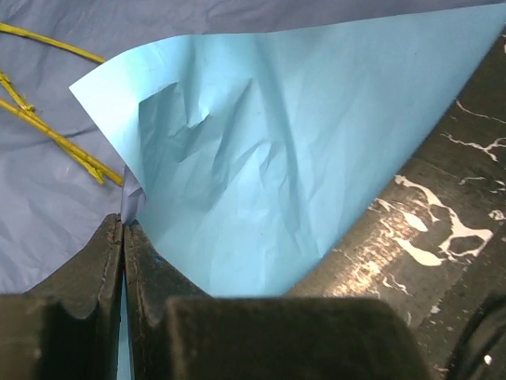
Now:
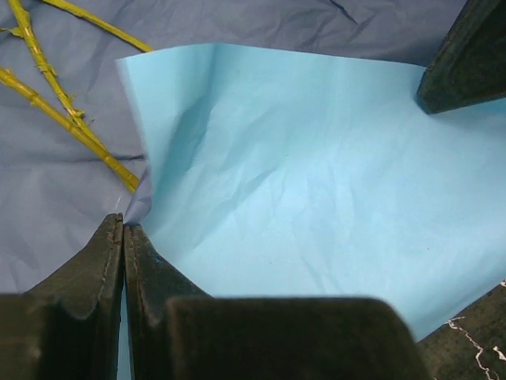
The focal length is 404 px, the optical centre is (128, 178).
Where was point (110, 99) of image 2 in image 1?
[53, 92]
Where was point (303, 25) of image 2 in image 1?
[195, 8]
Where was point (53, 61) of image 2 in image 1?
[7, 71]
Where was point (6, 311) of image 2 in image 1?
on the gripper
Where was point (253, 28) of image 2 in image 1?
[157, 17]
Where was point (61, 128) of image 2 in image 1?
[17, 121]
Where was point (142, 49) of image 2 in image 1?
[74, 50]
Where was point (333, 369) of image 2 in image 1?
on the gripper
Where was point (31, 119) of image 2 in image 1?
out of view
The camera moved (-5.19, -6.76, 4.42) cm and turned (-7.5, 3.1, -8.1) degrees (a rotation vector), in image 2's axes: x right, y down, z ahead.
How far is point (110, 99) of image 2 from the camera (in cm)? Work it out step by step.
Same point in image 1: (53, 92)
Lens distortion: small
Without the rotation = (53, 92) rotated by (7.5, -3.1, 8.1) degrees = (44, 22)
Shift in y = 22 − 99 = -77 px
Pixels from centre = 22 − 178 = -156 px
Depth = (focal length × move down − pixels from centre × move ahead) / shift = (404 × (-6.76) − (-156) × 4.42) / (-77) = (-2731.04 − (-689.52)) / (-77) = -2041.52 / (-77) = 26.5 cm
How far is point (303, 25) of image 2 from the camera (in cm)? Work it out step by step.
Same point in image 1: (195, 8)
Lens distortion: small
Without the rotation = (195, 8) rotated by (7.5, -3.1, 8.1) degrees = (205, -46)
Shift in x = 205 − 303 = -98 px
Pixels from centre = 205 − 128 = 77 px
Depth = (focal length × move right − pixels from centre × move ahead) / shift = (404 × (-5.19) − 77 × 4.42) / (-98) = (-2096.76 − 340.34) / (-98) = -2437.1 / (-98) = 24.9 cm
